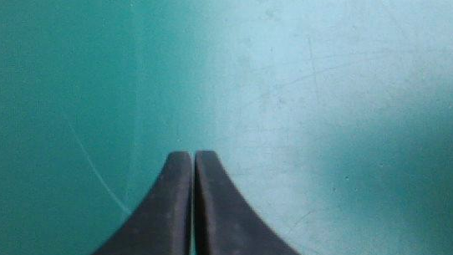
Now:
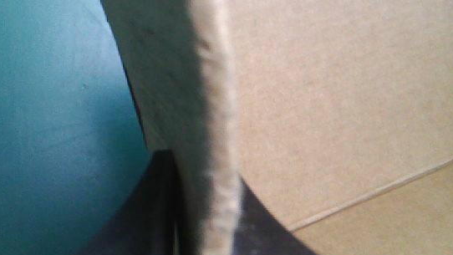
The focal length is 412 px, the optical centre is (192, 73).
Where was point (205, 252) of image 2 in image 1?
moved
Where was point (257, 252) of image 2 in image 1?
on the gripper
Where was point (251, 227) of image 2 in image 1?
on the gripper
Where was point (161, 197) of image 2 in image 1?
on the gripper
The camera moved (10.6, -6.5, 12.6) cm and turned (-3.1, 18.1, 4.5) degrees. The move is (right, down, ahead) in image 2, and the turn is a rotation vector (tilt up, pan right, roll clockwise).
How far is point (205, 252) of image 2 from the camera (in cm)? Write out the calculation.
In image 1: it moved, so can't triangulate
Depth by eye: about 8.1 cm
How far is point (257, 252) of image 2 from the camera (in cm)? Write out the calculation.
In image 1: it moves with the camera, so can't triangulate
Depth by eye: about 7.0 cm
